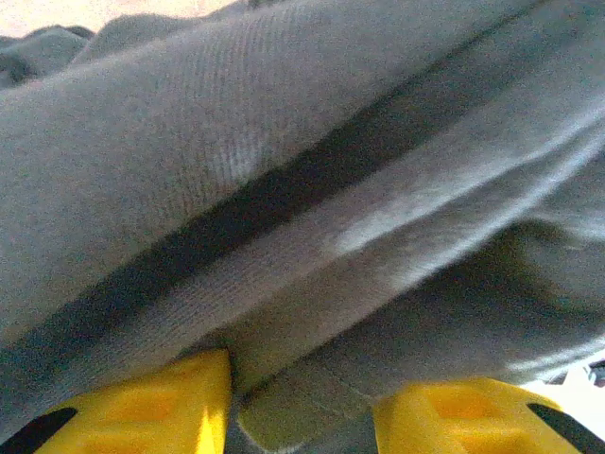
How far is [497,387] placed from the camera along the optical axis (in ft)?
0.23

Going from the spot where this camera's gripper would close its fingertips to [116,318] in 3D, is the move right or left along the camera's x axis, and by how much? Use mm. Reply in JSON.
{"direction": "left", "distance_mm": 34}

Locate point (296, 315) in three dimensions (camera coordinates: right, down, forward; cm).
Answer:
(0.0, 1.6, 6.8)

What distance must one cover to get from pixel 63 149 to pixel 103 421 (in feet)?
0.14

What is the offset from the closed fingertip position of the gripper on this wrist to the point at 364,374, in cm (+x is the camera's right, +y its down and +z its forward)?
(1.2, -0.8, -2.5)

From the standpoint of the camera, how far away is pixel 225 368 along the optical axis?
0.08 m

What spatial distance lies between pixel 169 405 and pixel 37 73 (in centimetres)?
15.8

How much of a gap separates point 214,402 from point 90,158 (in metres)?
0.05

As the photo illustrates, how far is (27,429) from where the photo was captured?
58 millimetres

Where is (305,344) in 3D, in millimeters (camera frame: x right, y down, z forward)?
(2, 21, 68)

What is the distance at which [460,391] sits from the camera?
0.07m

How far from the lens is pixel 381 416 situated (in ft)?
0.26

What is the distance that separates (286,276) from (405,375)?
28 millimetres

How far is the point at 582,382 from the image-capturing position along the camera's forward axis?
364 millimetres

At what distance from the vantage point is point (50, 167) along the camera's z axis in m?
0.06

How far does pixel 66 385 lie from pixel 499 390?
0.08 metres

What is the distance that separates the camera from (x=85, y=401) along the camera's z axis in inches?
2.58

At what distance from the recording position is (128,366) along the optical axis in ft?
0.22

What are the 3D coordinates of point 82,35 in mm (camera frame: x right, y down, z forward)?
(-112, -100, 191)

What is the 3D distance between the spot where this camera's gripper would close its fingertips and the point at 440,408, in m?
0.04
